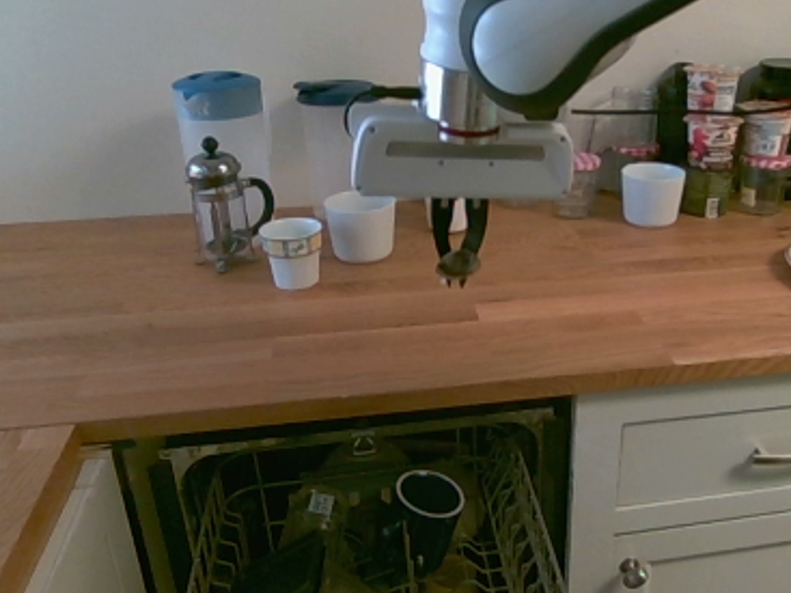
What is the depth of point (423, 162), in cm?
79.2
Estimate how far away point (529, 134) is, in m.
0.789
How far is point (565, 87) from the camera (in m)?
0.619
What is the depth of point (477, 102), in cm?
74.1
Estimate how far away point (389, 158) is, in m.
0.785
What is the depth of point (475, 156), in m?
0.796
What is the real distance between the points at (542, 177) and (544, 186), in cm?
0.9
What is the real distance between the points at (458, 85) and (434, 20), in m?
0.056
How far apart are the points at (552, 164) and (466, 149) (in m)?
0.083
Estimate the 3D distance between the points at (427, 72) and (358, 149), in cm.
9.5
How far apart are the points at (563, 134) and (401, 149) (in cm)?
14.8
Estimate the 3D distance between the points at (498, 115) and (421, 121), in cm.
7.1
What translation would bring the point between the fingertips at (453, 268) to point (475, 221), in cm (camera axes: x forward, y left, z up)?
-3.8, -2.3, 4.5
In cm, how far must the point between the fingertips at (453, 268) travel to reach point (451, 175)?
11.2
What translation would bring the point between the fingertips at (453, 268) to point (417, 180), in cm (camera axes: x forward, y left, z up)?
-7.8, 3.0, 7.9
